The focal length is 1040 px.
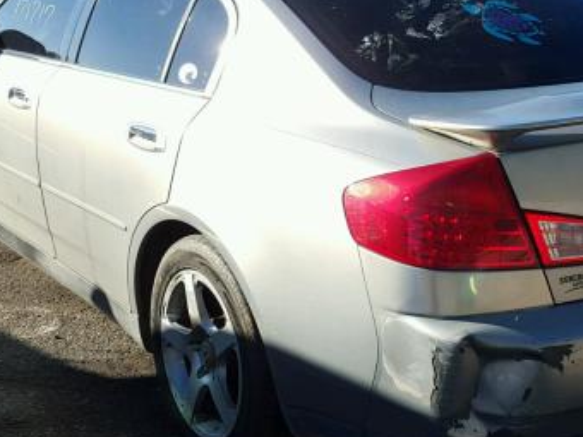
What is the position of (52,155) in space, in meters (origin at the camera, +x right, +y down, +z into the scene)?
(-0.84, -0.23, 3.78)

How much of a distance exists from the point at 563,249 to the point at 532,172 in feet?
0.64

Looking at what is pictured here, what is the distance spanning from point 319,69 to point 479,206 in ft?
2.28

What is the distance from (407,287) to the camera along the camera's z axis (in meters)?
2.37

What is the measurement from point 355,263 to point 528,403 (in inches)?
20.1

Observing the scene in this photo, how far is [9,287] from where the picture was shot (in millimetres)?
4698

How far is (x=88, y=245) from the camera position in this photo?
12.0 ft

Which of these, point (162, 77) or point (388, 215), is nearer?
point (388, 215)

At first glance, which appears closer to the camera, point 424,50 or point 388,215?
point 388,215

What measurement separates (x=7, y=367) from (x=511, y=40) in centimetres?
214

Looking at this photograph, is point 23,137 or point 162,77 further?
point 23,137

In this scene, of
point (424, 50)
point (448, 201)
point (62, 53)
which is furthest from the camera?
point (62, 53)

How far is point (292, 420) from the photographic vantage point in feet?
9.01

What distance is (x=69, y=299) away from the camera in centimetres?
456

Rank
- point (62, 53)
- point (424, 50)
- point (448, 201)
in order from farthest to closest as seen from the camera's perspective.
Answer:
point (62, 53) → point (424, 50) → point (448, 201)

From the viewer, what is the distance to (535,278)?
238cm

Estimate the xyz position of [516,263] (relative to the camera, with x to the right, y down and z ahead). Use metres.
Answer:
(0.52, 0.10, 2.37)

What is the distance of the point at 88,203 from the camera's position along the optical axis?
11.7ft

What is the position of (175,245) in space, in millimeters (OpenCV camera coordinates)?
(-339, 80, 3121)

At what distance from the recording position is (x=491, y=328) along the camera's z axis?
7.63 feet

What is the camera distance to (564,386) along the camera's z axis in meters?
2.35

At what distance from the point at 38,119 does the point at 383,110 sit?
5.51 ft

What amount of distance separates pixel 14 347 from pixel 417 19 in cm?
202
